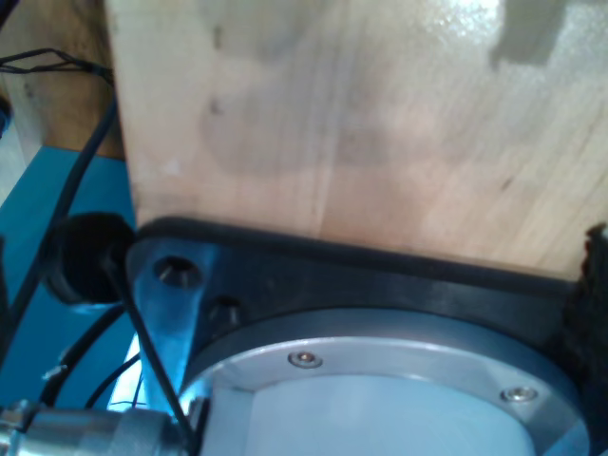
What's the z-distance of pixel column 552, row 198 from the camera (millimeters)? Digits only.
121
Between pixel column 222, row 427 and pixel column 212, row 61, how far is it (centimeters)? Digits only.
9.6
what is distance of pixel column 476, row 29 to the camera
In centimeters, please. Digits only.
9.7
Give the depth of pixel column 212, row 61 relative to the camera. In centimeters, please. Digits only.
10.6
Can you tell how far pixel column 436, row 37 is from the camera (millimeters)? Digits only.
98
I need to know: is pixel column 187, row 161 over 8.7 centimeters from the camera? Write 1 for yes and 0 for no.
1
